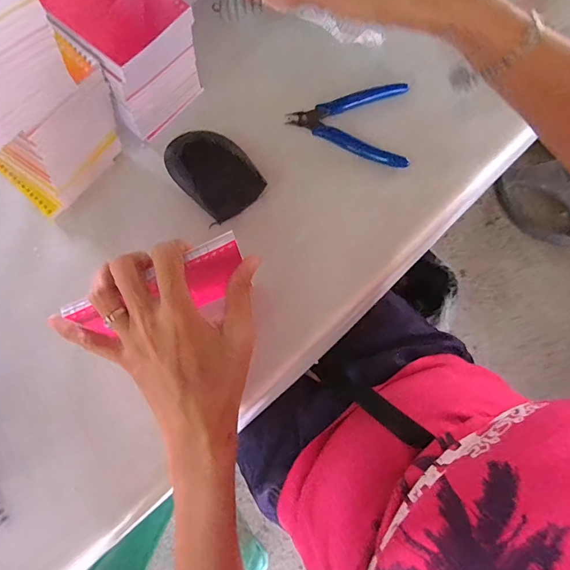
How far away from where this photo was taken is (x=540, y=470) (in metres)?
0.234

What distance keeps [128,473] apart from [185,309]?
0.179m

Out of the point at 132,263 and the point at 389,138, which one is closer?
the point at 132,263

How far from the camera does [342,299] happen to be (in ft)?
1.190

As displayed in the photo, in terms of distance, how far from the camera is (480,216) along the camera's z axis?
1.177m

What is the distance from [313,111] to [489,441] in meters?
0.314

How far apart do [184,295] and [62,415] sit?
0.167 m

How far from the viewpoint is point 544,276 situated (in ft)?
3.752

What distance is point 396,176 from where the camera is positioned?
0.365 m

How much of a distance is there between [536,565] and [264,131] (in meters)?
0.365

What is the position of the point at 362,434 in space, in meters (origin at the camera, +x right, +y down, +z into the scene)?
(0.077, 0.149, 0.396)

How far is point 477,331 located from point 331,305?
0.925 m

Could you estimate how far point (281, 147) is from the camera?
14.43 inches

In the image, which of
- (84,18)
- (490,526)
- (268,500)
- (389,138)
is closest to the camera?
(490,526)

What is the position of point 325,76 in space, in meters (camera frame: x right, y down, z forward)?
(0.040, -0.208, 0.385)

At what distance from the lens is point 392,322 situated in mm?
501

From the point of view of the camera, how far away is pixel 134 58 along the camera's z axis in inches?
11.84

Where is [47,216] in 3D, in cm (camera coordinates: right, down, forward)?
(-21.8, -6.3, 34.9)

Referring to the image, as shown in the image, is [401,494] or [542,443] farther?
[401,494]

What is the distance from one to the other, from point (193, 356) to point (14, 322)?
0.649ft

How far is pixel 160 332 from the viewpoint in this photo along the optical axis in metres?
0.248

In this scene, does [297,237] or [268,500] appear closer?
[297,237]

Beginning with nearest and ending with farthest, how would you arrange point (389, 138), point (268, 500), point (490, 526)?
point (490, 526)
point (389, 138)
point (268, 500)
